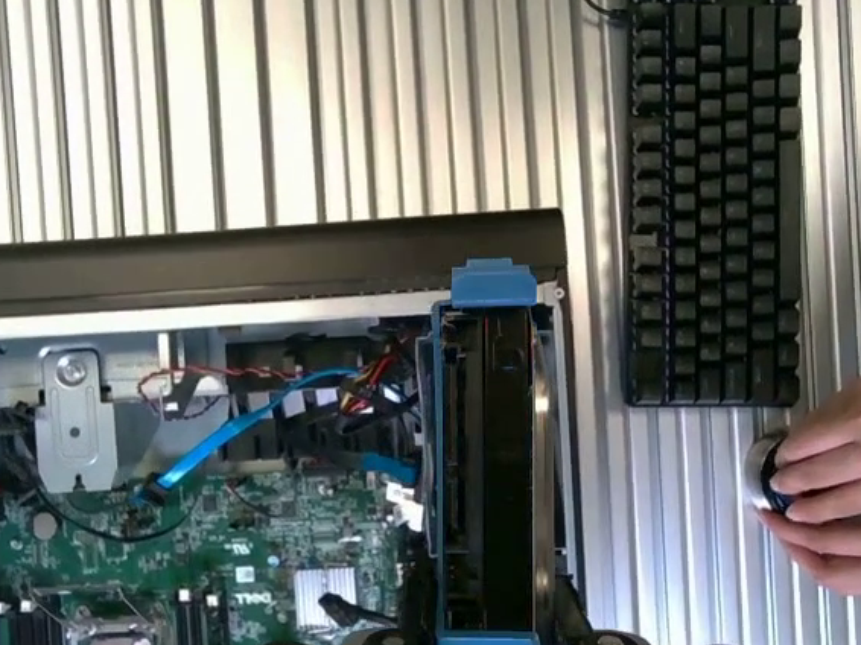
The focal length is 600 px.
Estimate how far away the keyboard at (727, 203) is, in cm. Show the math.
True size ~ 10.9 cm
Opposite edges: (632, 202), (784, 204)
Size in the image = sqrt((784 - 632)**2 + (204 - 202)**2) = 152 px
Distance = focal length * true size / size in the image = 600 * 10.9 / 152 = 43.0 cm
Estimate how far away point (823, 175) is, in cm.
45.4
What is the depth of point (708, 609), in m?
0.462
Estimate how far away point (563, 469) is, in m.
0.293
